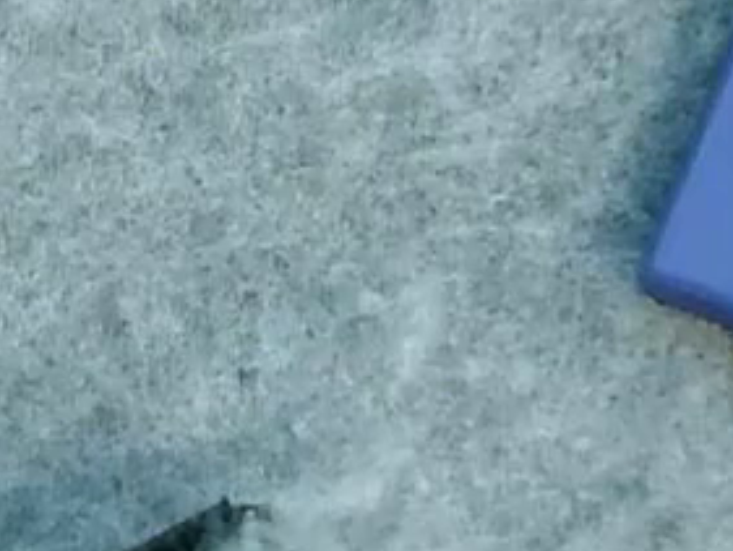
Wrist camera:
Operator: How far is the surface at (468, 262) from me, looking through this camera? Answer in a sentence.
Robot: The surface at (468, 262) lies at roughly 13.5 cm from the camera.
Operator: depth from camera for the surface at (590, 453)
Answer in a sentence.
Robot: The camera sees the surface at (590, 453) at a depth of 13.0 cm.
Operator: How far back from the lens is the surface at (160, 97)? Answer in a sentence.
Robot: The distance from the camera to the surface at (160, 97) comes out to 14.2 cm.
